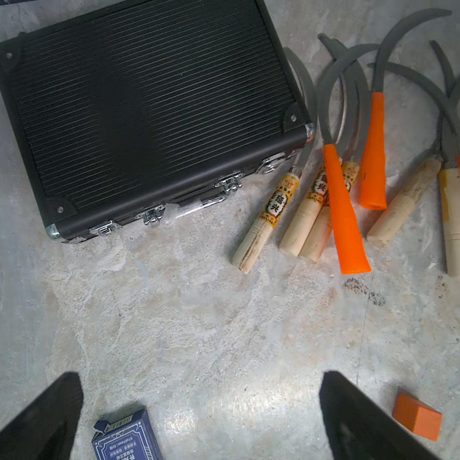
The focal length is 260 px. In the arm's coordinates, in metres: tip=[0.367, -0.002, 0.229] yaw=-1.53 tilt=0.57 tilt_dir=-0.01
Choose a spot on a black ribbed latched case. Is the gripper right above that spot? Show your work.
Black ribbed latched case: at (152, 98)
Spot straight below the gripper: (195, 298)
Error right in the picture ≈ -0.045 m
Error up in the picture ≈ 0.201 m
Picture right, in the arm's axes = (cos(yaw), sin(yaw)) = (cos(-1.53), sin(-1.53)) = (0.041, -0.999)
Picture up, in the arm's axes = (-sin(yaw), cos(yaw)) = (0.999, 0.041)
Move = error right × picture right + error up × picture up = -0.045 × (0.041, -0.999) + 0.201 × (0.999, 0.041) = (0.199, 0.053) m
Target = tip + move = (0.367, -0.002) + (0.199, 0.053) = (0.566, 0.051) m
Length of the move = √(0.199² + 0.053²) = 0.206 m
Lined up (within 0.02 m)? 0.206 ≥ 0.02, so no
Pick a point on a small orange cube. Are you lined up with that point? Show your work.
Small orange cube: at (420, 419)
Spot straight below the gripper: (195, 298)
Error right in the picture ≈ 0.249 m
Error up in the picture ≈ -0.122 m
Picture right, in the arm's axes = (cos(yaw), sin(yaw)) = (cos(-1.53), sin(-1.53)) = (0.041, -0.999)
Picture up, in the arm's axes = (-sin(yaw), cos(yaw)) = (0.999, 0.041)
Move = error right × picture right + error up × picture up = 0.249 × (0.041, -0.999) + (-0.122) × (0.999, 0.041) = (-0.112, -0.254) m
Target = tip + move = (0.367, -0.002) + (-0.112, -0.254) = (0.255, -0.256) m
Length of the move = √((-0.112)² + (-0.254)²) = 0.278 m
Lined up (within 0.02 m)? 0.278 ≥ 0.02, so no
